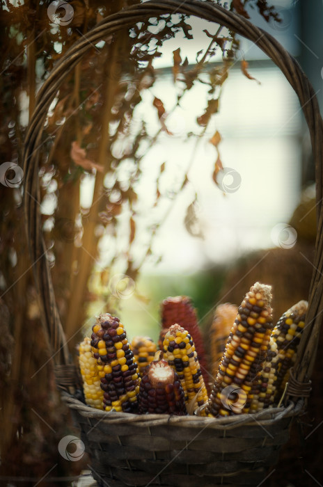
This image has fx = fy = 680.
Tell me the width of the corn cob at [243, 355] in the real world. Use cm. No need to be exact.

4 centimetres

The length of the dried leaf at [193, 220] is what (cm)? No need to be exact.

5 centimetres

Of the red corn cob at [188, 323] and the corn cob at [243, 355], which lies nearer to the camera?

the corn cob

